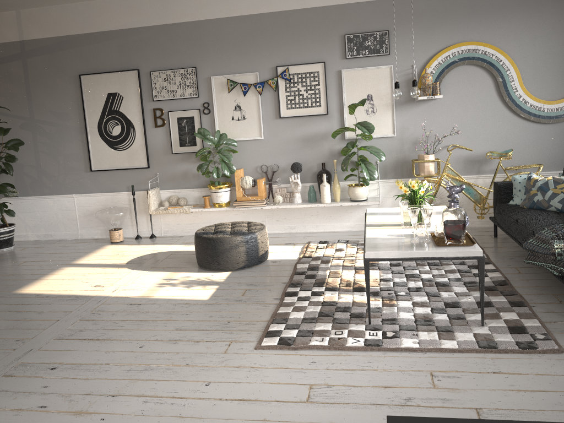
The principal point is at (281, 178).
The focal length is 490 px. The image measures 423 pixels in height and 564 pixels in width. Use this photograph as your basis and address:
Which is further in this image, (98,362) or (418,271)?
(418,271)

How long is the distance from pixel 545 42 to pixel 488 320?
3.50 m

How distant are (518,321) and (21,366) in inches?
122

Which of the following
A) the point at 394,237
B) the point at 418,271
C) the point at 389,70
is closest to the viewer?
the point at 394,237

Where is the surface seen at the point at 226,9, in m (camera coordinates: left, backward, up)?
(0.66, -5.76, 2.00)

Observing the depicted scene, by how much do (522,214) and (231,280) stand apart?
2651mm

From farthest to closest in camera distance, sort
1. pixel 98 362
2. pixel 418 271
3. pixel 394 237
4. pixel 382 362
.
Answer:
pixel 418 271
pixel 394 237
pixel 98 362
pixel 382 362

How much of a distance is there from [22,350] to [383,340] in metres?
2.33

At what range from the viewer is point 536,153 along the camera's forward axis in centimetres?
537

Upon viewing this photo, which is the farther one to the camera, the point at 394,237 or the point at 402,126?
the point at 402,126

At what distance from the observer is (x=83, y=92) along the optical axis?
6188 mm

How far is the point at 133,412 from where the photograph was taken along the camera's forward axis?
95.2 inches

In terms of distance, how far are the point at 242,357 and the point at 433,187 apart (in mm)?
3501

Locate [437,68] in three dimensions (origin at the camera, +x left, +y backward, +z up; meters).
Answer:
(-1.72, -5.40, 1.22)

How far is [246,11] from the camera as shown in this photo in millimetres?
5720

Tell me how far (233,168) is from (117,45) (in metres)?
2.16

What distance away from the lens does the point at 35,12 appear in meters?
6.18

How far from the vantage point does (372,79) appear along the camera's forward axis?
5549 millimetres

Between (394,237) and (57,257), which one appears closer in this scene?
(394,237)

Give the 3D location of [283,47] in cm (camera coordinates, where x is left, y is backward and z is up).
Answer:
(-2, -570, 153)

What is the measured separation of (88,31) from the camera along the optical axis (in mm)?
6094

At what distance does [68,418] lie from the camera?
2399 mm

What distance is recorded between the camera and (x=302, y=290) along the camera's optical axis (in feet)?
12.7
